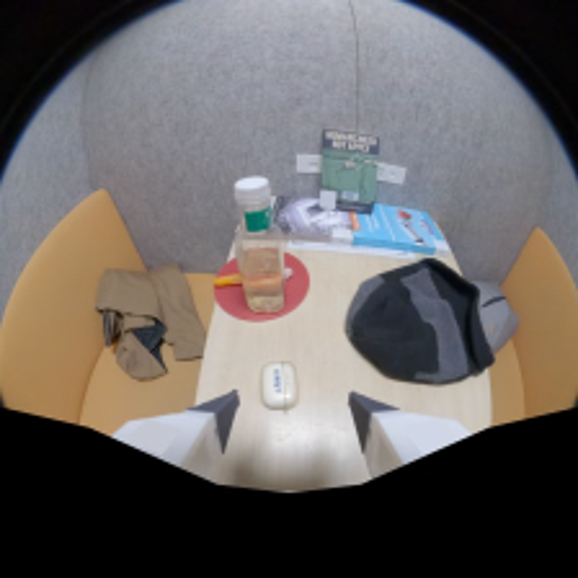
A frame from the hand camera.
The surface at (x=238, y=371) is 0.0 in above the work surface.
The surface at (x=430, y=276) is 1.3 in above the work surface.
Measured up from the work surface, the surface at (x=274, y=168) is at 4.2 in.
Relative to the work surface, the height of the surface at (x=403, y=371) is 1.0 in.
